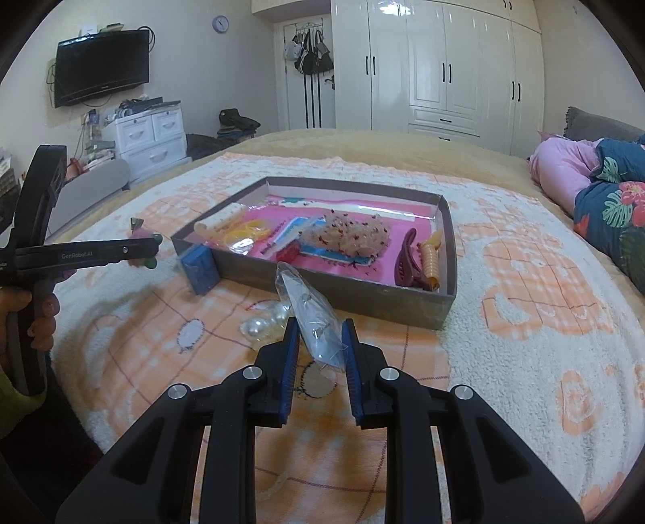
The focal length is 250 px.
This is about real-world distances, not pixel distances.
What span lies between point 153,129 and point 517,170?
6.721 ft

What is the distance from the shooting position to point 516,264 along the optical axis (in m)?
0.245

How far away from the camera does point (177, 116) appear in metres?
1.274

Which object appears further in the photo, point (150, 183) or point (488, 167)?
point (488, 167)

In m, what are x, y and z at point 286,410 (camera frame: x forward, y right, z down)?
(0.065, -0.010, 0.044)

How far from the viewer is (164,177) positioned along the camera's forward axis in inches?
24.83

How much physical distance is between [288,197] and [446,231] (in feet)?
0.875

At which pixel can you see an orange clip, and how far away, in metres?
[429, 258], 0.235 metres

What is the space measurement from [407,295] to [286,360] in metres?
0.118

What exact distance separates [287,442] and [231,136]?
8.127 feet

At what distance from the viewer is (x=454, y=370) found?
146 mm

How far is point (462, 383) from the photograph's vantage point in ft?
0.447

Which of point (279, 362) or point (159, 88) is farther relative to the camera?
point (159, 88)

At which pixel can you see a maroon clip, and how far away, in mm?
(407, 262), 208 mm

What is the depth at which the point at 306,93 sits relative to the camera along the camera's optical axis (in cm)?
272.6

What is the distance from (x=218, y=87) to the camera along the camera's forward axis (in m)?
1.875

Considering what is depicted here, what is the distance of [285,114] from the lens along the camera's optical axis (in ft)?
9.815

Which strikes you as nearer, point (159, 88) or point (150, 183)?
point (150, 183)

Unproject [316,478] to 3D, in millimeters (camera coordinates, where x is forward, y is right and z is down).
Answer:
(96, -2, 115)
